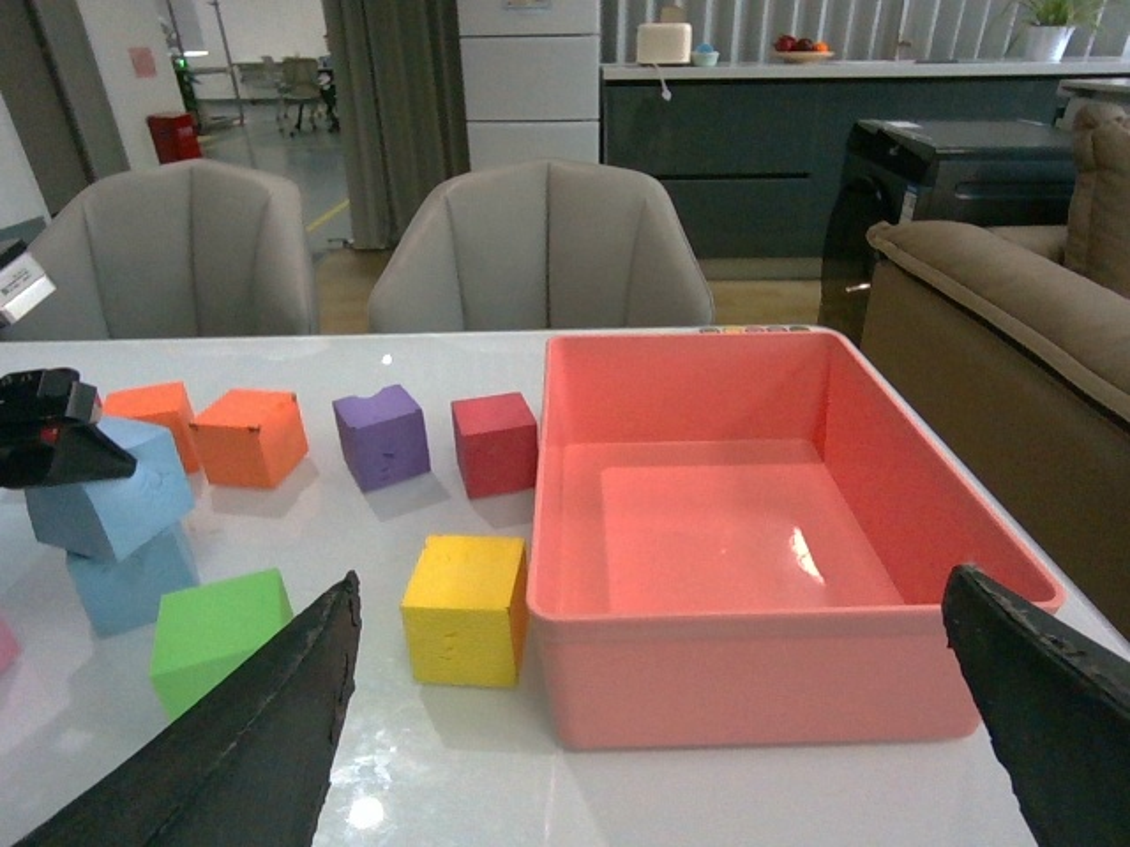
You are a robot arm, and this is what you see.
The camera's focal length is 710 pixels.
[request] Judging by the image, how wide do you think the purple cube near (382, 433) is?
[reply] about 66 mm
